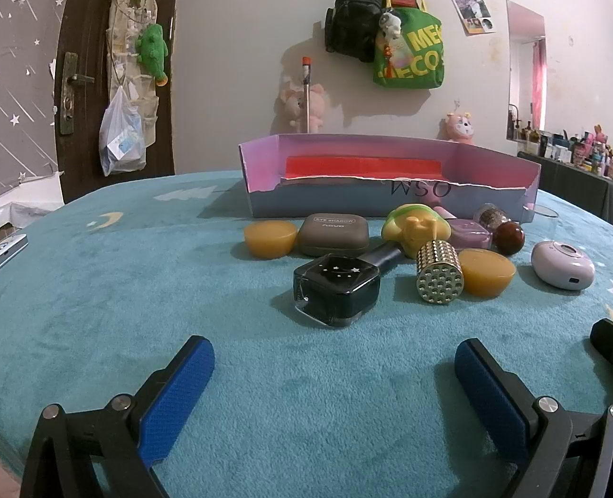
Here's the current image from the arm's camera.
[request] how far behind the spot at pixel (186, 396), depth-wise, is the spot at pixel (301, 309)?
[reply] About 57 mm
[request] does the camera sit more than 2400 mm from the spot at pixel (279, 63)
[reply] No
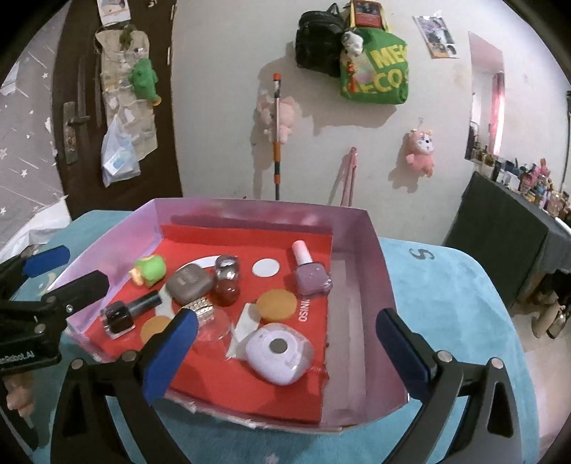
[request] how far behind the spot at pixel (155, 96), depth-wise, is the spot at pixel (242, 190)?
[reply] About 514 mm
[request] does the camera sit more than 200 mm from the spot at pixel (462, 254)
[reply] Yes
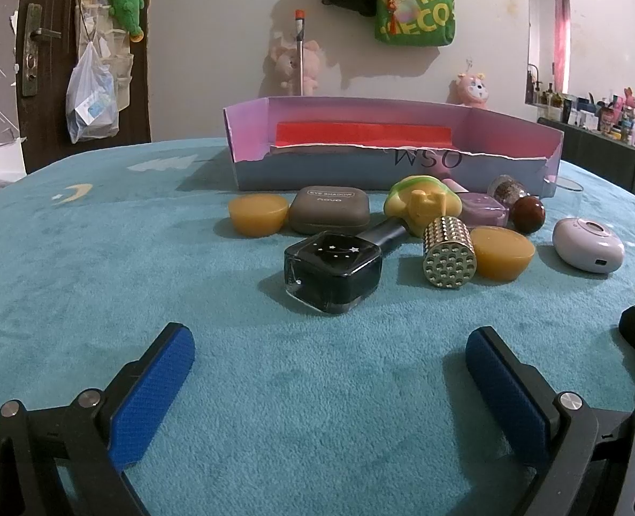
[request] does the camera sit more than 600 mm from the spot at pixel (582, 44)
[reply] Yes
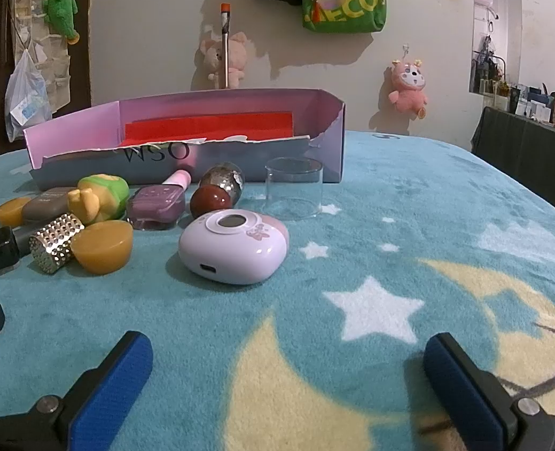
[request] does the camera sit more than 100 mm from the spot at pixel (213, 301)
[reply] Yes
